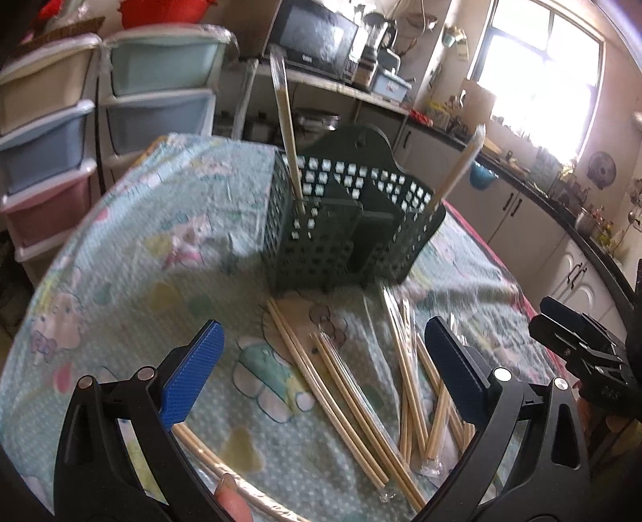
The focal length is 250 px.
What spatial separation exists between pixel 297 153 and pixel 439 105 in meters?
1.981

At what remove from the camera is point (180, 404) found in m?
0.065

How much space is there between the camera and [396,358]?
21.3 centimetres

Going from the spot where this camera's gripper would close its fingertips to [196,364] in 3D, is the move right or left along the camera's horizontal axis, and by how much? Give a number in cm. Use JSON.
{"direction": "left", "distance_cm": 4.8}

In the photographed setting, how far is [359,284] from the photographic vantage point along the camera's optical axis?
281mm

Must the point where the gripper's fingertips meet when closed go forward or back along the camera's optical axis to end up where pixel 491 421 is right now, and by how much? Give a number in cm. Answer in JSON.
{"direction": "back", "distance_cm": 8.6}

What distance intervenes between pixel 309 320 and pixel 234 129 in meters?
0.628

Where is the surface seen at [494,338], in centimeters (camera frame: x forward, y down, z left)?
(27.3, 11.7, -24.7)

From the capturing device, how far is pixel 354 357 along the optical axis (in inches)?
8.00

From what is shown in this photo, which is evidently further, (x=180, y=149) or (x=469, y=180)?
(x=469, y=180)

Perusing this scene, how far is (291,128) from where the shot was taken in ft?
0.464

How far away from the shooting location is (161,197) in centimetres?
30.6

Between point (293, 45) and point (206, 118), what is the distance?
14.11 inches

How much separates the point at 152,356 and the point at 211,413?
65 millimetres

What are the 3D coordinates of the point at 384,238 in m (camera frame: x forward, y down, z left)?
(0.242, -0.018, -0.064)

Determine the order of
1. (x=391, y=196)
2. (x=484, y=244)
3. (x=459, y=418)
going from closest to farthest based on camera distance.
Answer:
(x=459, y=418) < (x=391, y=196) < (x=484, y=244)

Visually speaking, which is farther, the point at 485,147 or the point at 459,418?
the point at 485,147

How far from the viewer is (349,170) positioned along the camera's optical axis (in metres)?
0.257

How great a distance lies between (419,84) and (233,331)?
197.0 cm

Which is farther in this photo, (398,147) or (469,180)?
(398,147)

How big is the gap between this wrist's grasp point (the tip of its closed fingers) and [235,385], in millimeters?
93

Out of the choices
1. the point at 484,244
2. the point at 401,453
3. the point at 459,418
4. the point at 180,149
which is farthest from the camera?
the point at 484,244

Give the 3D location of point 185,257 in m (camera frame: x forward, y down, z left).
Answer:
(0.236, 0.002, 0.143)

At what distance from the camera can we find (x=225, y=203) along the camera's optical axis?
336 millimetres

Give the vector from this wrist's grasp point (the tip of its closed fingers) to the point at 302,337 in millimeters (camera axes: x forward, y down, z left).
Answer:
(80, 37, 15)

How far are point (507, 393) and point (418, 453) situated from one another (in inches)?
5.88

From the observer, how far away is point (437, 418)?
0.164m
